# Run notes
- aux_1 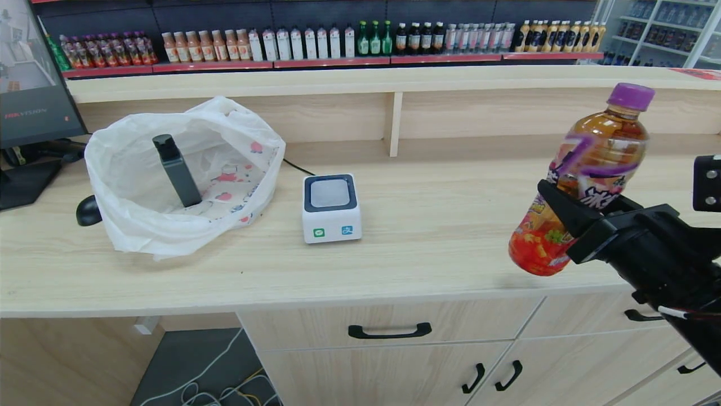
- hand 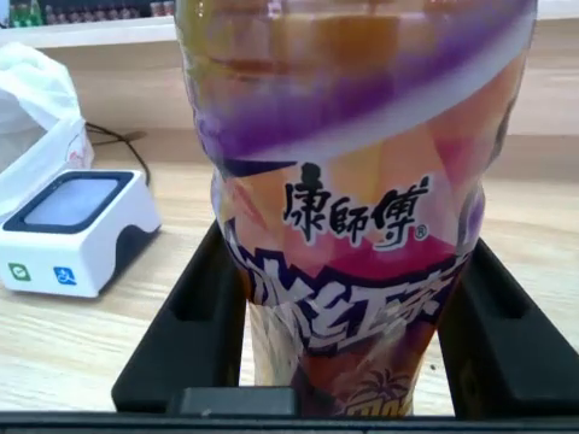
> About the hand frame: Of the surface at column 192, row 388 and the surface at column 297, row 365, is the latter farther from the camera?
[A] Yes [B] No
[A]
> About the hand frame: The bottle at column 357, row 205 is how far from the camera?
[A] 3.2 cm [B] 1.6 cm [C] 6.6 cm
[C]
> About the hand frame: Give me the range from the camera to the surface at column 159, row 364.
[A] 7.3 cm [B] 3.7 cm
[A]
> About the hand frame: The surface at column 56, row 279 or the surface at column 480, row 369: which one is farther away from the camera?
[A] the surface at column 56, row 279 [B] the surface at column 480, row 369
[A]
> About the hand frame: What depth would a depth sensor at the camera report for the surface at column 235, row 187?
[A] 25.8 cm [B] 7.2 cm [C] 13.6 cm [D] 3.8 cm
[B]
